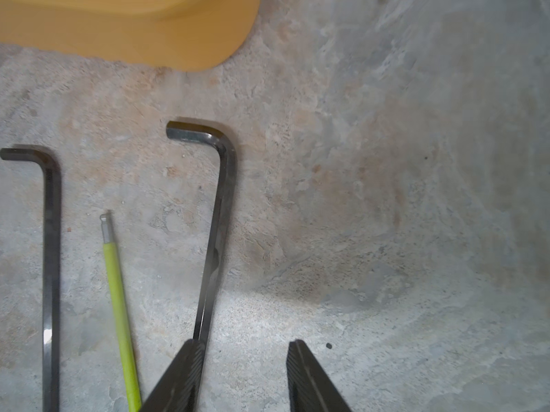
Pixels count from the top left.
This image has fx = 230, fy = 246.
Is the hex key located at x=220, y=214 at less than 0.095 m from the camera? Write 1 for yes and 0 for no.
0
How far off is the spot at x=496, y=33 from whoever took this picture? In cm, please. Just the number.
14.8
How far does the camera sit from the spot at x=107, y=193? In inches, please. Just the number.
5.9
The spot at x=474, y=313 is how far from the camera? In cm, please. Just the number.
15.1
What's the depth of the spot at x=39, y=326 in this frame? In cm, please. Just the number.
15.2
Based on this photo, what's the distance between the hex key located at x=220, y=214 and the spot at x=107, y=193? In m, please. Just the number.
0.084
